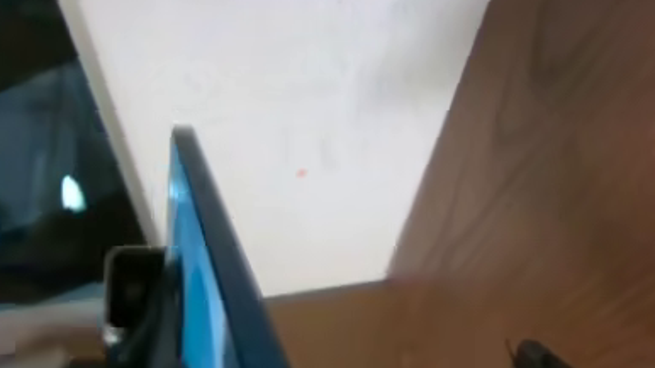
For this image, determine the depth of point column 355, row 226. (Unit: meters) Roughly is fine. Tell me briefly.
Point column 355, row 226 has a depth from the camera of 0.80 m.
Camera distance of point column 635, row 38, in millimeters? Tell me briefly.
The estimated depth of point column 635, row 38 from the camera is 335 mm.
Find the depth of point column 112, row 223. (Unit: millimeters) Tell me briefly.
Point column 112, row 223 appears at a camera distance of 806 mm.
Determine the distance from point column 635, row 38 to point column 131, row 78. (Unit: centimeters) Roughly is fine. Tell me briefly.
The straight-line distance between point column 635, row 38 and point column 131, row 78 is 41 cm.
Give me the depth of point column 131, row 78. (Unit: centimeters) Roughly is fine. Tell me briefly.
The distance between the lens and point column 131, row 78 is 51 cm.
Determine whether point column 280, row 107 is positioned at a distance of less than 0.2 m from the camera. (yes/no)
no
